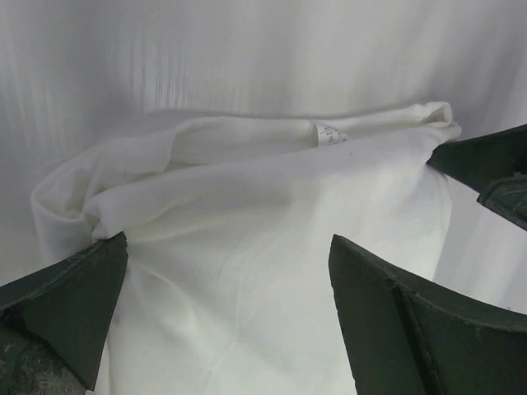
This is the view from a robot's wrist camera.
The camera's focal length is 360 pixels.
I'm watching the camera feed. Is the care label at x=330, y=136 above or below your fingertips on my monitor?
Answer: above
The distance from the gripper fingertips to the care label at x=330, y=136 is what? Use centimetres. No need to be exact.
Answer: 9
